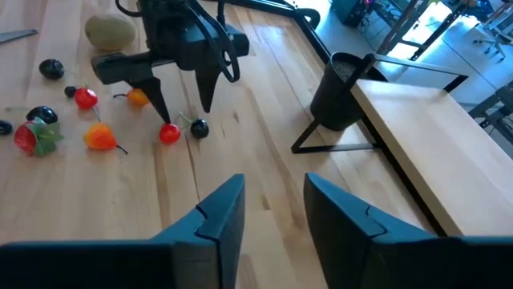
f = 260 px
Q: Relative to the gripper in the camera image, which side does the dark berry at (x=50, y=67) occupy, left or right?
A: left
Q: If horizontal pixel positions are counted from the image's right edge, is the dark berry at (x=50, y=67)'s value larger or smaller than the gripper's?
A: larger
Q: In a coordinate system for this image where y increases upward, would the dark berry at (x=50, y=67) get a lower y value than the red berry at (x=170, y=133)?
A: no
